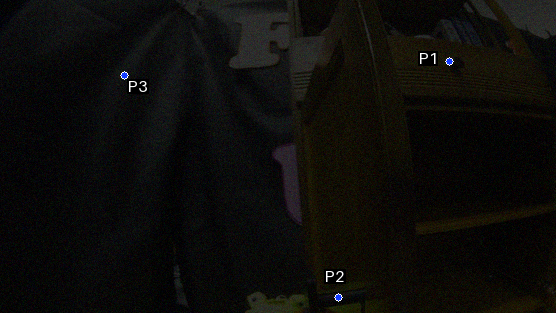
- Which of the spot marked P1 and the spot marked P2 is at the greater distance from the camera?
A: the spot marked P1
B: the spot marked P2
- A
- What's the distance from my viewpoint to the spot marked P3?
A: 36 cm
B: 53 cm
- B
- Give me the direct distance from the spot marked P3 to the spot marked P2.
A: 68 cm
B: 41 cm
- A
